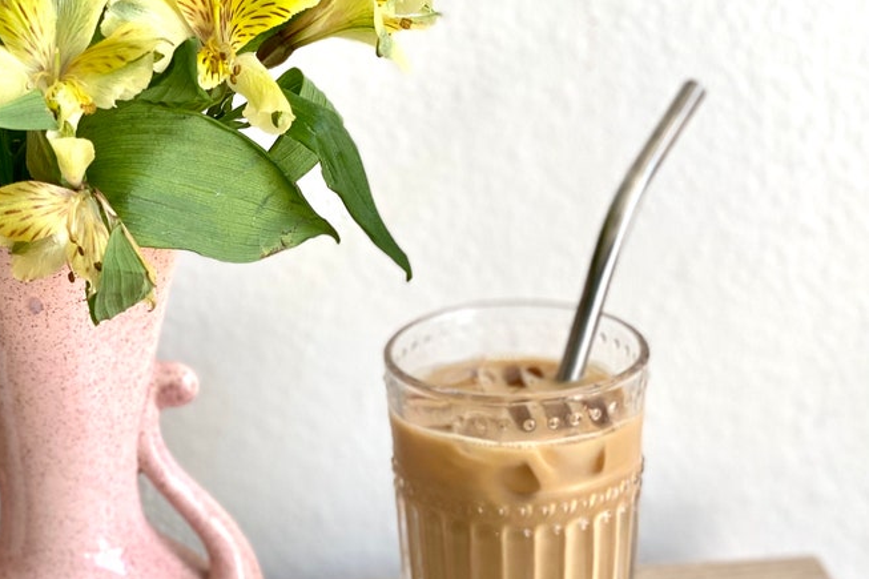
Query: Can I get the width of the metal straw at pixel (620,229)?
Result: 0.008 meters
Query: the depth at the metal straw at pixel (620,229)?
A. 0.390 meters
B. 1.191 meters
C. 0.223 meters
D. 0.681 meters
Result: D. 0.681 meters
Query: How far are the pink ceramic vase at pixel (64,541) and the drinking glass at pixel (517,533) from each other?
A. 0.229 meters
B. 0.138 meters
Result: B. 0.138 meters
